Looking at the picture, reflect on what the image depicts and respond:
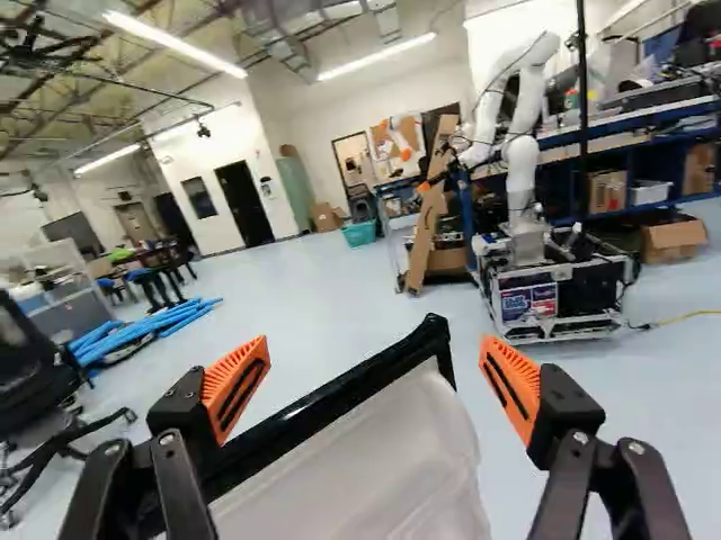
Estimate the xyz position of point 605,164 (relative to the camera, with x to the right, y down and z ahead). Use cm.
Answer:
(161.3, -81.2, 181.9)

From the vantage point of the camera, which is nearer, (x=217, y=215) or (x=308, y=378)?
(x=308, y=378)

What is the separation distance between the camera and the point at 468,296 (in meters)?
2.030

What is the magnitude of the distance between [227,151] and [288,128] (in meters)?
1.514

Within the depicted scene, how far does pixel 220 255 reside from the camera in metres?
6.942

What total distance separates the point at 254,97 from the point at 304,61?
51.78 inches

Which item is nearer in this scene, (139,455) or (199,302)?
(139,455)

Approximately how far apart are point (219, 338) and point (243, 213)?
5043mm

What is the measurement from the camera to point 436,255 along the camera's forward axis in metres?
2.231

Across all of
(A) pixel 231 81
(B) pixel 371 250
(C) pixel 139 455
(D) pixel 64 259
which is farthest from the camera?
(A) pixel 231 81

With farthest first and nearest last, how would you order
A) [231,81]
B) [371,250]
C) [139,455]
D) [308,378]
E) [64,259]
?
[231,81]
[371,250]
[64,259]
[308,378]
[139,455]

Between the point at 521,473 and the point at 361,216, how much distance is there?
4.387 m

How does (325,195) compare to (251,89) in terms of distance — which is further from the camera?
(325,195)

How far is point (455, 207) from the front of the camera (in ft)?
8.566

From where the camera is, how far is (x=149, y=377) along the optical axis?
6.470 feet

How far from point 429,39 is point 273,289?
19.306ft

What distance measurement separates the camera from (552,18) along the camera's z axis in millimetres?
4188

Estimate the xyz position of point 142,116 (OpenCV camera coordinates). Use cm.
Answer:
(-516.9, -373.7, 587.2)

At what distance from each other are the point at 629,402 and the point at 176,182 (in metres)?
8.375

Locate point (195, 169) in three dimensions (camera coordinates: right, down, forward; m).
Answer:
(-4.146, -2.652, 6.230)

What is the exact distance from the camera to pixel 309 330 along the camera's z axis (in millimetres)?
2102

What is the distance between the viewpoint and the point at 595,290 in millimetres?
1198

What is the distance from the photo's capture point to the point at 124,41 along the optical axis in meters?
3.913
